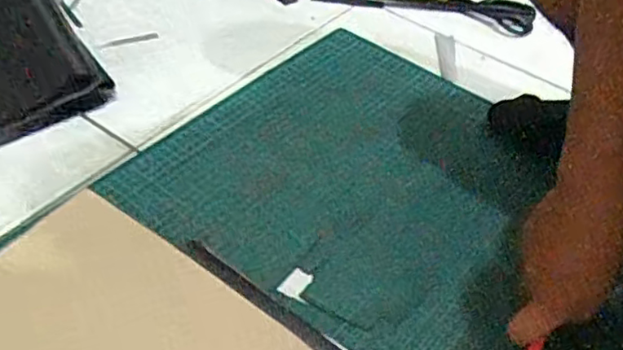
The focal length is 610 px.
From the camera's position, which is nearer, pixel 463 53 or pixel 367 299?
pixel 367 299

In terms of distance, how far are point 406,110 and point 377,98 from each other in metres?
0.041

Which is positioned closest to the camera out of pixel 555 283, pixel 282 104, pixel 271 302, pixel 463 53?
pixel 555 283

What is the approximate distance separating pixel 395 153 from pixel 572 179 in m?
0.251

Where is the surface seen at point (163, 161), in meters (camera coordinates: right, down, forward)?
(-0.149, -0.013, 0.646)

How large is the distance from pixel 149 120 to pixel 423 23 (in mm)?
383

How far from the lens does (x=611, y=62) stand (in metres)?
0.388

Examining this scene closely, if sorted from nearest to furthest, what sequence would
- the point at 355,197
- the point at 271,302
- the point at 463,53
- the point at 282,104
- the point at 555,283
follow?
the point at 555,283 → the point at 271,302 → the point at 355,197 → the point at 282,104 → the point at 463,53

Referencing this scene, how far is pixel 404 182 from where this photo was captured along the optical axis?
24.58 inches

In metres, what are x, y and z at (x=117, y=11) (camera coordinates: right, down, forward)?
(-0.249, -0.212, 0.844)

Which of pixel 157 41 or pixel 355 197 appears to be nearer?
pixel 355 197

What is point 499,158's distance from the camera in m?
0.624

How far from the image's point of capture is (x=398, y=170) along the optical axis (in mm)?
637

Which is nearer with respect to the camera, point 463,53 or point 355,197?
point 355,197

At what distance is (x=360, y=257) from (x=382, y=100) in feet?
0.775

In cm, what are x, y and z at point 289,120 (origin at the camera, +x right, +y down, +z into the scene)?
(-2.2, -6.0, 69.4)

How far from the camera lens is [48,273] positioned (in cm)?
52.9

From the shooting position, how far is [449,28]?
818 mm

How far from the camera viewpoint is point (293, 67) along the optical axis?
2.468ft

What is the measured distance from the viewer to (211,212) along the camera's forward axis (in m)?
0.597

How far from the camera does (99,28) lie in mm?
812

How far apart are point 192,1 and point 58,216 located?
0.411 meters

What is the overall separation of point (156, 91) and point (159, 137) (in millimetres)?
85
